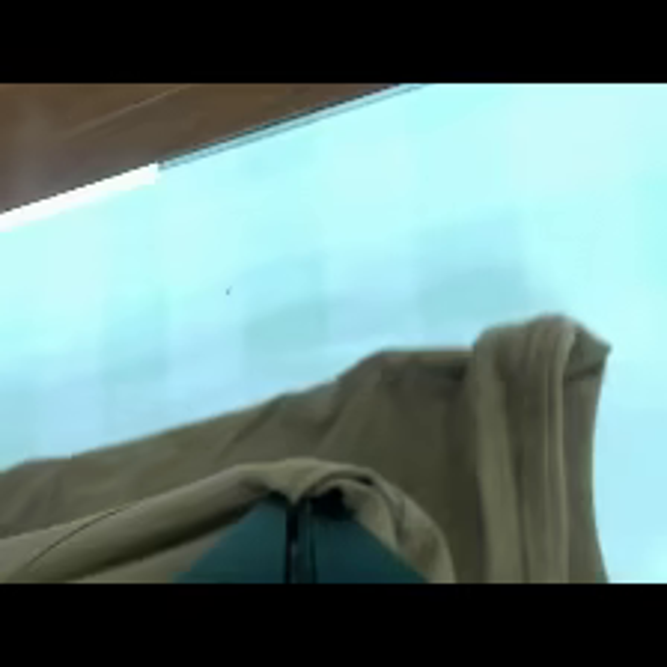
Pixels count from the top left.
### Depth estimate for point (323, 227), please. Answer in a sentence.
Relative to the camera, point (323, 227) sits at a depth of 28.9 cm.

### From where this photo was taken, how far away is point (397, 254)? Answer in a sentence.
The depth of point (397, 254) is 27.4 cm.

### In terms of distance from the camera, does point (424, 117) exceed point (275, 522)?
yes

